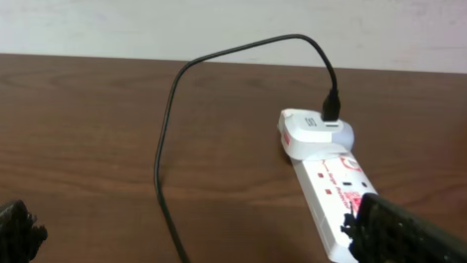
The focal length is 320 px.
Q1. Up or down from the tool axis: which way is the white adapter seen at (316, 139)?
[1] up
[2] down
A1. [2] down

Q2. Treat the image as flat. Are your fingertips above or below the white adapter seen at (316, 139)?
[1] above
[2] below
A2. [2] below

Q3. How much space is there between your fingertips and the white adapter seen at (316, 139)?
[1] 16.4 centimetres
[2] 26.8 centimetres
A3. [2] 26.8 centimetres

